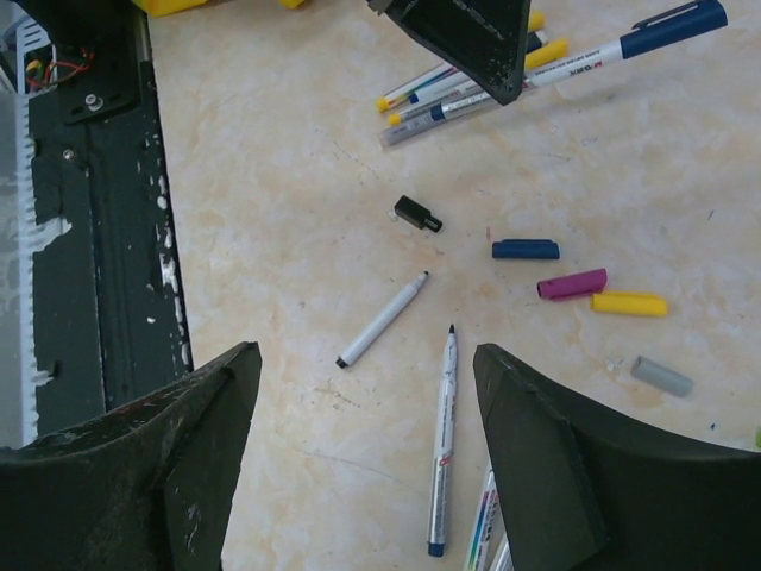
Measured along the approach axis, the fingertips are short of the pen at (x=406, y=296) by 11.4 cm.
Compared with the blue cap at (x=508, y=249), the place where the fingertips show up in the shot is lower.
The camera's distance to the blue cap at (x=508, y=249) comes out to 30.2 cm.
